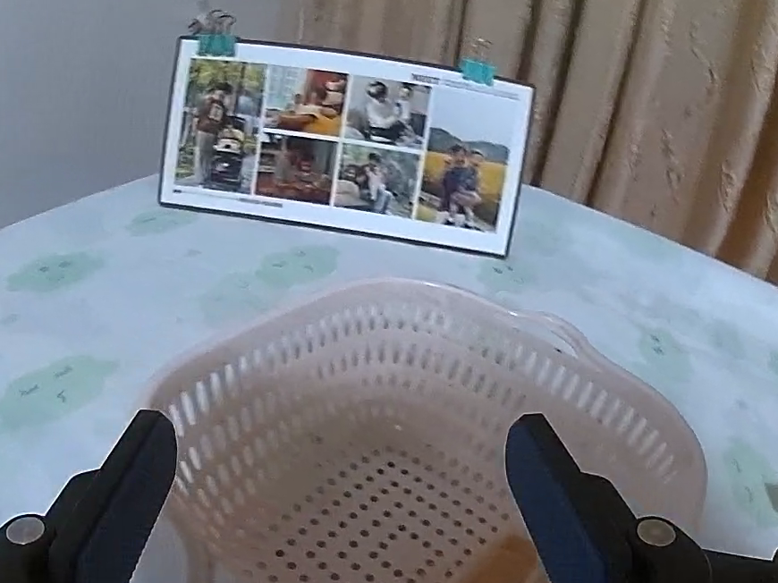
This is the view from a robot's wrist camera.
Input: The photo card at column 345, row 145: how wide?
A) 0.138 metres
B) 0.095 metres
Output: A) 0.138 metres
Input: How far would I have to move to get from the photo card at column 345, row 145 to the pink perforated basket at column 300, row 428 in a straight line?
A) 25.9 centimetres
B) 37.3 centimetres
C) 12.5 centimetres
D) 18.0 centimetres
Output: A) 25.9 centimetres
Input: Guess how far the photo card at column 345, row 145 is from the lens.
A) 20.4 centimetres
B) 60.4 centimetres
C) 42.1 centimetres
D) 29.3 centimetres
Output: C) 42.1 centimetres
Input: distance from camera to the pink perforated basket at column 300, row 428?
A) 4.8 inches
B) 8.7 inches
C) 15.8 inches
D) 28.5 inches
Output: B) 8.7 inches
